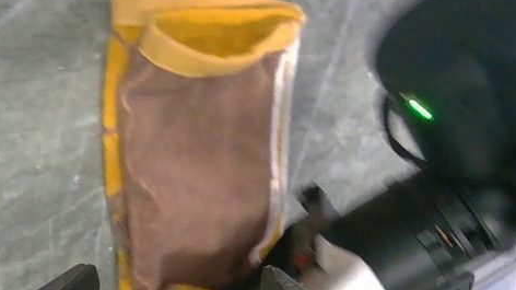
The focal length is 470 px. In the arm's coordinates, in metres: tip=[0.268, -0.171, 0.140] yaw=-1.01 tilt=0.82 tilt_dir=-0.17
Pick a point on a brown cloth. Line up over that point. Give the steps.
Brown cloth: pixel (202, 48)
Spot straight below the gripper: (39, 183)
Offset right in the image ≈ 0.094 m
Offset up in the image ≈ 0.070 m
Image right, in the arm's axes = (cos(yaw), sin(yaw)) = (cos(-1.01), sin(-1.01)) = (0.532, -0.847)
Image up, in the arm's axes = (-sin(yaw), cos(yaw)) = (0.847, 0.532)
Move = offset right × image right + offset up × image up = 0.094 × (0.532, -0.847) + 0.070 × (0.847, 0.532) = (0.109, -0.042) m
Target = tip + move = (0.268, -0.171) + (0.109, -0.042) = (0.377, -0.213) m
Distance to move = √(0.109² + (-0.042)²) = 0.117 m
Lined up already (within 0.02 m)? 0.117 ≥ 0.02, so no
